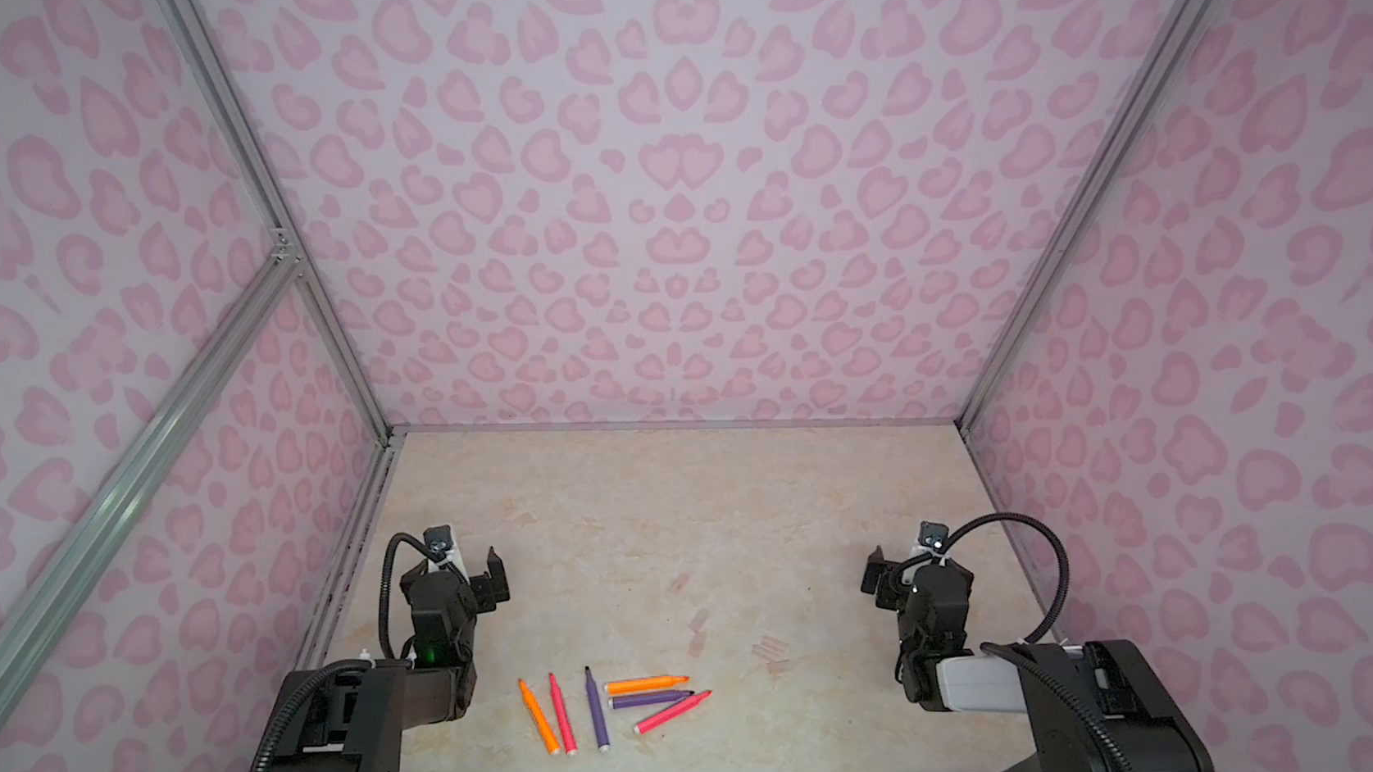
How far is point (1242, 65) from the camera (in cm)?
69.6
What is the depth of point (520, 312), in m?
1.067
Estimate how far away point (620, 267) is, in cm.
100.7
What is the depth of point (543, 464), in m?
1.181
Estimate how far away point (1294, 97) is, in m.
0.647
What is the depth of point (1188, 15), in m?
0.726
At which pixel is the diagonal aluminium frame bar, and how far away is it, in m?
(52, 600), 0.548 m
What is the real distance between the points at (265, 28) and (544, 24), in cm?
34.3
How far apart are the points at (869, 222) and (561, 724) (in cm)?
88.3
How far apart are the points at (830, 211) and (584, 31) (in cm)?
42.8
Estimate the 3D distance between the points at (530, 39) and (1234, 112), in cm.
83.6
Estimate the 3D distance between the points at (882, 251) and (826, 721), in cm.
73.2
